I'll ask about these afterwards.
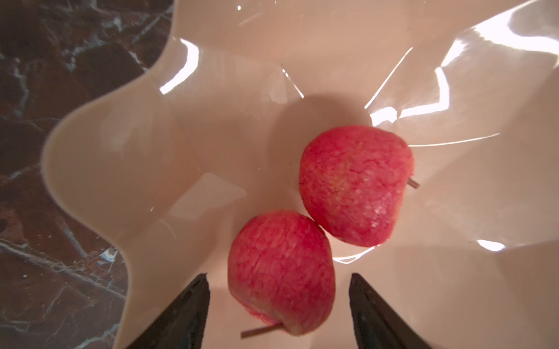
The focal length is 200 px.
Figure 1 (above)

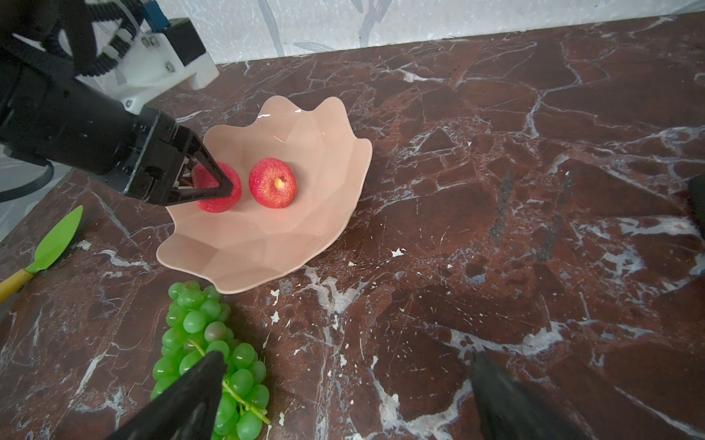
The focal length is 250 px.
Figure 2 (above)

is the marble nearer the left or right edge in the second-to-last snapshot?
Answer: Left
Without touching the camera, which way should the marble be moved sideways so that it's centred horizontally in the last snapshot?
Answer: Left
